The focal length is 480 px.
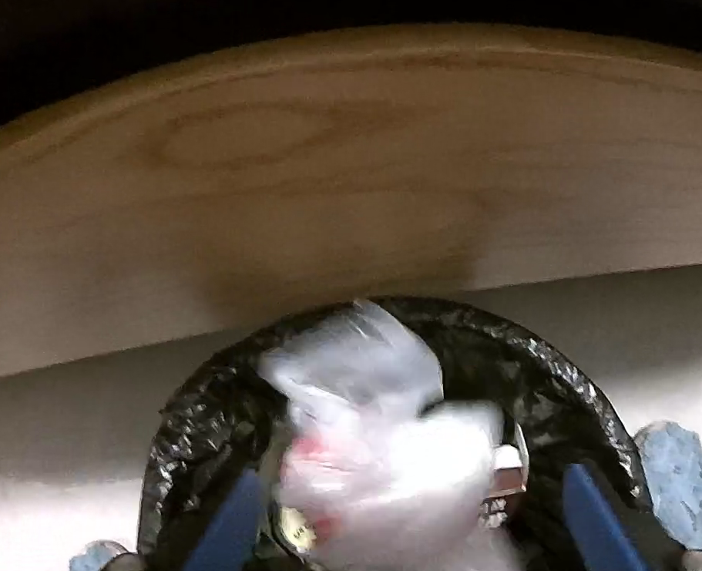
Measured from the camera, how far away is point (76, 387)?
49.9 centimetres

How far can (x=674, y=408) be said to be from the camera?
45.7 centimetres

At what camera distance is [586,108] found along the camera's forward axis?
0.13m

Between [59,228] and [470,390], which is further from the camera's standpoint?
[470,390]

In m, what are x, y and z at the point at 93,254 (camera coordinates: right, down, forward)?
(-0.099, -0.015, 0.164)

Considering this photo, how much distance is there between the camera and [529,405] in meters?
0.26

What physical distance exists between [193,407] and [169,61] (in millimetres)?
174

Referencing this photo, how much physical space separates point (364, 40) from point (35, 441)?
59.7cm

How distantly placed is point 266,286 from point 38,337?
0.13m

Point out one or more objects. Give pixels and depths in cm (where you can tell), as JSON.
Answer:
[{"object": "crumpled clear plastic bag", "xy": [408, 465]}, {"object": "black liner", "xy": [185, 403], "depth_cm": 23.0}, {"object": "floor", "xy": [31, 465], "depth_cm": 46.6}]

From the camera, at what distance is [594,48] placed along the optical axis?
109mm

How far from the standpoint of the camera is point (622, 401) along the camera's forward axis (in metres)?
0.46

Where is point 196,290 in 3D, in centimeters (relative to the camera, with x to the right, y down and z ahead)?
(-7.0, 0.1, 20.7)

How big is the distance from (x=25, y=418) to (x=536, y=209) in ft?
2.02

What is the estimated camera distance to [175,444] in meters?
0.22

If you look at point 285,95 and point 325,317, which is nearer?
point 285,95

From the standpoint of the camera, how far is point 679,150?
148 millimetres

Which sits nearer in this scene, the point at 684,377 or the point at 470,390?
the point at 470,390
